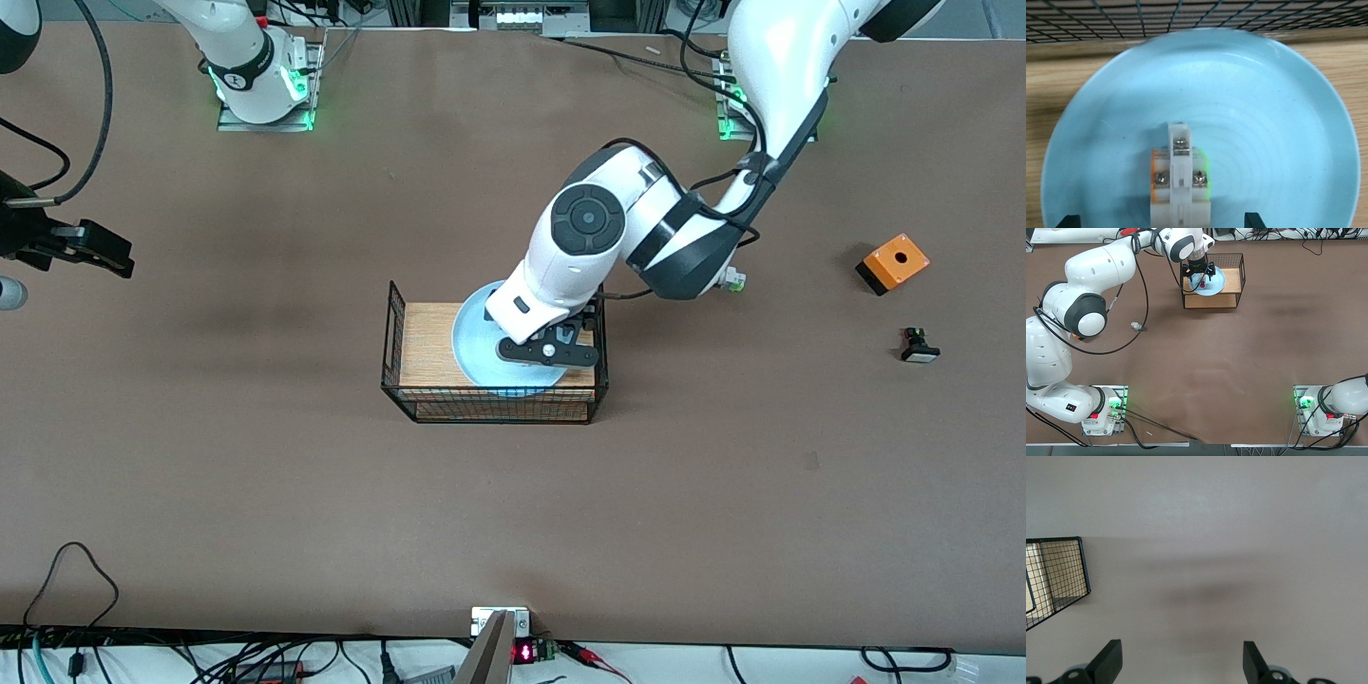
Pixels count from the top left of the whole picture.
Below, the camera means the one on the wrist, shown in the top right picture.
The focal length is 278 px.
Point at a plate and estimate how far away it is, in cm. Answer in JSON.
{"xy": [1286, 127], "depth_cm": 17.4}
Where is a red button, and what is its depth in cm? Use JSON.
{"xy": [1177, 187], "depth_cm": 13.5}
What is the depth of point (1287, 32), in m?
0.17
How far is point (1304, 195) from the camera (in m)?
0.18
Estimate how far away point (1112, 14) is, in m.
0.10
